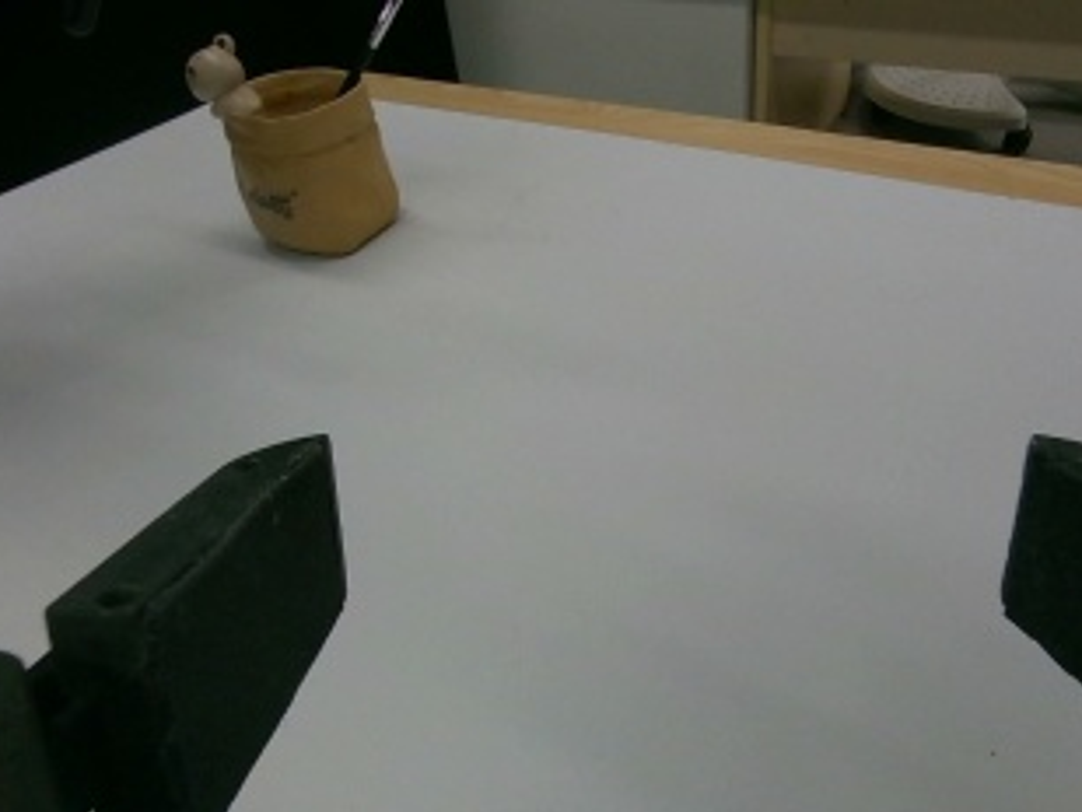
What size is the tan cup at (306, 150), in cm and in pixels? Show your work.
Real span ≈ 10.3 cm
Opposite edges: (283, 74), (338, 255)
Span in the image = √((338 − 283)² + (255 − 74)²) = 189 px
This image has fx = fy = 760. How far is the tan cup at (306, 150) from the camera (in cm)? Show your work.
Depth = focal length × real span ÷ span in the image = 760 × 10.3 ÷ 189 = 41.4 cm
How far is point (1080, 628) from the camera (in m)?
0.086
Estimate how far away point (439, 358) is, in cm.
33.5
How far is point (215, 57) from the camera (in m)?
0.364
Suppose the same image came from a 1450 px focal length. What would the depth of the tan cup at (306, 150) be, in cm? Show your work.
Depth = focal length × real span ÷ span in the image = 1450 × 10.3 ÷ 189 = 79.0 cm
